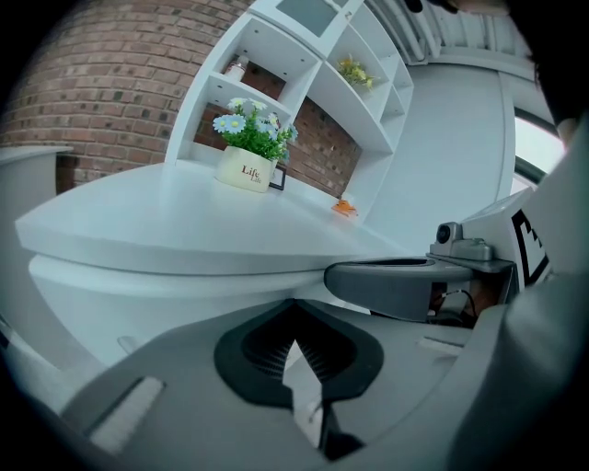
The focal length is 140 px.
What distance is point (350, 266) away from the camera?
10.2 centimetres

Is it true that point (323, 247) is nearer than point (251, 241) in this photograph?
No

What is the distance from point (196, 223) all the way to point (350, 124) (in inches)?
35.94

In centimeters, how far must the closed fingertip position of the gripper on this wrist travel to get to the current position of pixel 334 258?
5.1

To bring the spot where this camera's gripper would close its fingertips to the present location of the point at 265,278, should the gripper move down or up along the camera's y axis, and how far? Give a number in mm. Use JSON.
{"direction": "up", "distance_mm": 19}

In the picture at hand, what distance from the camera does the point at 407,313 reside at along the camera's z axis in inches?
2.46

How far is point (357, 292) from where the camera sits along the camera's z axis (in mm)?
90

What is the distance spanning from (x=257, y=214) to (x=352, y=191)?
36.85 inches

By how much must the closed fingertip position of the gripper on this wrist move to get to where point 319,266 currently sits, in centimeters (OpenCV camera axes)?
(1.6, -2.1, 1.8)

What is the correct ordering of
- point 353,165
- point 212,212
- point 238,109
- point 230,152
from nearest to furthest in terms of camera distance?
point 212,212
point 238,109
point 230,152
point 353,165

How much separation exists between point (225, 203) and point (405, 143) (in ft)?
3.953

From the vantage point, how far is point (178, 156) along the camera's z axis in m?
0.265

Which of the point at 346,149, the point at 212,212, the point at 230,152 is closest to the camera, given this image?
the point at 212,212

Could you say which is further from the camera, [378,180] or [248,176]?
[378,180]

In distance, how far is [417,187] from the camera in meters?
0.742

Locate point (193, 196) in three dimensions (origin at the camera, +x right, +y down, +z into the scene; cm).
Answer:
(-11.6, -4.1, 13.9)

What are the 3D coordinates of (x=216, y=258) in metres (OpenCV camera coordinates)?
(-0.040, 0.014, 0.067)

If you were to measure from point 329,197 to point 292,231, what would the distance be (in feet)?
2.819

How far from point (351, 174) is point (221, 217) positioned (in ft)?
3.880

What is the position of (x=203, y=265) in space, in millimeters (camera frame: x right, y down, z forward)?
(-46, 17, 63)

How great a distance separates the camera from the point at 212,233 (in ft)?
0.264

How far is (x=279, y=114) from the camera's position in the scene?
35.9cm

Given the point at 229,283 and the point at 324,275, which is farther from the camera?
the point at 324,275

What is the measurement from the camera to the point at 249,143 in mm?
248

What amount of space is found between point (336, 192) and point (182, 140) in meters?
1.034

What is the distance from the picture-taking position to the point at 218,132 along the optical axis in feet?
1.599

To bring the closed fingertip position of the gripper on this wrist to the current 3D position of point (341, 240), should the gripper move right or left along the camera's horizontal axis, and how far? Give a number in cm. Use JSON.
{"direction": "right", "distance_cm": 6.3}
